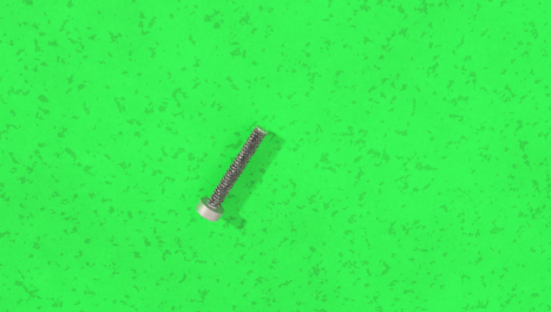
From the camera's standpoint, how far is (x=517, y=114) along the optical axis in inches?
8.06

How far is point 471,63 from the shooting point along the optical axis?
19.7cm

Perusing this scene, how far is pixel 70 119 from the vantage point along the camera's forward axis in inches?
7.59

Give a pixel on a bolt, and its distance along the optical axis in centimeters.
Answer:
(231, 176), 19.8 centimeters

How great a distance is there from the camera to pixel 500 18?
0.634 ft

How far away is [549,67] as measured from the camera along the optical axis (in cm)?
20.0

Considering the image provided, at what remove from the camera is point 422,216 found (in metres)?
0.215
